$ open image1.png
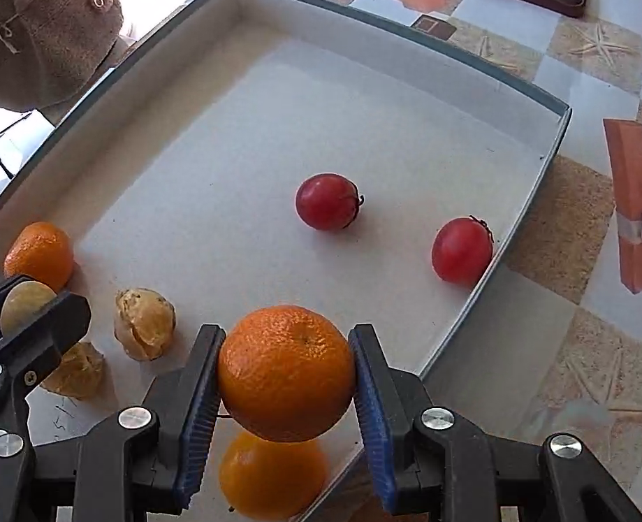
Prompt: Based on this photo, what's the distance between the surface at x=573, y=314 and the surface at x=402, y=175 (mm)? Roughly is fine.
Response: 95

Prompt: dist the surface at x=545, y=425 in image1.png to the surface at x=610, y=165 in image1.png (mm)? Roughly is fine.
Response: 124

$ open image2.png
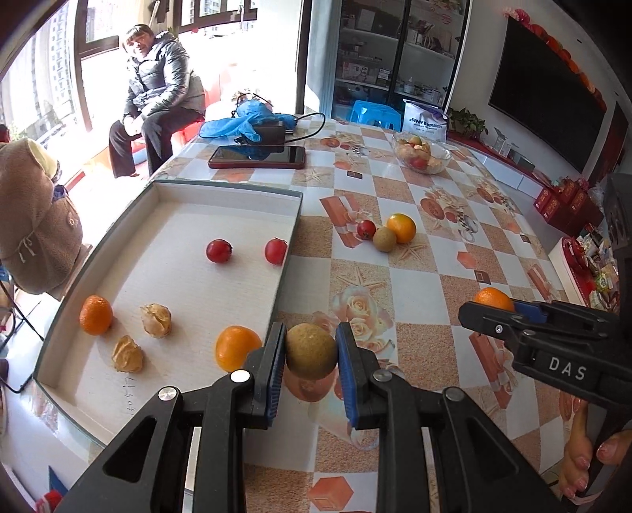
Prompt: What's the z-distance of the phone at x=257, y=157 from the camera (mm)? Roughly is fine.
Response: 363

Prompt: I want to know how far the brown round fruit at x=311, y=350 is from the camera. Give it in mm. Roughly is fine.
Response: 101

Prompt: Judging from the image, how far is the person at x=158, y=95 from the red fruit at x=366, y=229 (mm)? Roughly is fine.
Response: 1362

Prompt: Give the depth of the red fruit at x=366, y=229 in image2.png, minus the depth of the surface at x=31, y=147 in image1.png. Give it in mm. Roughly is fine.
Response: -772

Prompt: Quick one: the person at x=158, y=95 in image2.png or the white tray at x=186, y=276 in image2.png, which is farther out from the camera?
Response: person

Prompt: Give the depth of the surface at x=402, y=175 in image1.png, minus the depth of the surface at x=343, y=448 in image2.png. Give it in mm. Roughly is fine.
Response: 46

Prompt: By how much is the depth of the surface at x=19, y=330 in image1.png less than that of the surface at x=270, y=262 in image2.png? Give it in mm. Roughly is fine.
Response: 117

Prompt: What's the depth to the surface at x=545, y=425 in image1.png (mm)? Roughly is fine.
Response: 140

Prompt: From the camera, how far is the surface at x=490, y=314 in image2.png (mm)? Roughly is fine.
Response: 120

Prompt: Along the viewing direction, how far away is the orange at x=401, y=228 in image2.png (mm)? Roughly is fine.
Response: 256

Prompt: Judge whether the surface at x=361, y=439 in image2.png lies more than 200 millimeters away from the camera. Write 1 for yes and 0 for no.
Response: 0

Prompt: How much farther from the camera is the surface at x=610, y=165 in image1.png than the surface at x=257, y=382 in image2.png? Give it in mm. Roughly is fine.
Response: 95

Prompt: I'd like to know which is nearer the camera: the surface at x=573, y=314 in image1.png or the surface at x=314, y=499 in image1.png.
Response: surface at x=314, y=499 in image1.png

